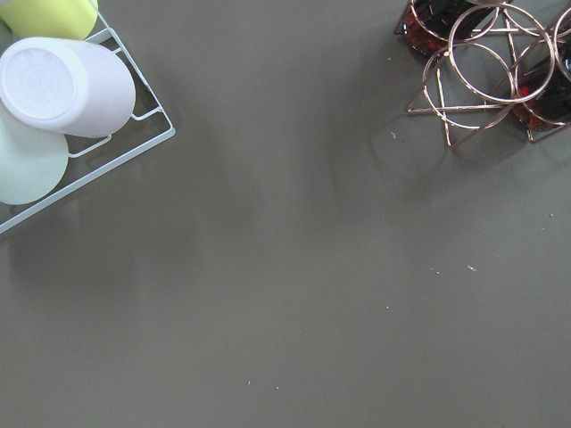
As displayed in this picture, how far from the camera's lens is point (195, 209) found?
41.2cm

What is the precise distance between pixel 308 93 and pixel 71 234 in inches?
10.88

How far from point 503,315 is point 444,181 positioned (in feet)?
0.471

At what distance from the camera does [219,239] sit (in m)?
0.408

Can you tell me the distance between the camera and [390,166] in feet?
1.399

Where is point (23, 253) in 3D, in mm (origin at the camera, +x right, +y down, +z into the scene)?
(-253, 36, 399)

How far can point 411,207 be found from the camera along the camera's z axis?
420mm

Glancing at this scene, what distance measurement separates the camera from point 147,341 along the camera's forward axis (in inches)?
15.39

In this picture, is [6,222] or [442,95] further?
[442,95]

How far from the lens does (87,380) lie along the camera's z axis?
383mm

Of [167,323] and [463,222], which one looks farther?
[463,222]

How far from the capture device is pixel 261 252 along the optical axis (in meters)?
0.408

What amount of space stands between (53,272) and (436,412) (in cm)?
38.8

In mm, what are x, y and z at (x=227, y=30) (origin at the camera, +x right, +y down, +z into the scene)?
(-62, -198, 442)

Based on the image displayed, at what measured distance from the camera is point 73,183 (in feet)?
1.311

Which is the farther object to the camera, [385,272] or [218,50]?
[218,50]

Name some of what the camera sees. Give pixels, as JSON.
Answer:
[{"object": "copper wire rack", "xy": [474, 62]}]

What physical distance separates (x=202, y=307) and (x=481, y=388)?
278 millimetres
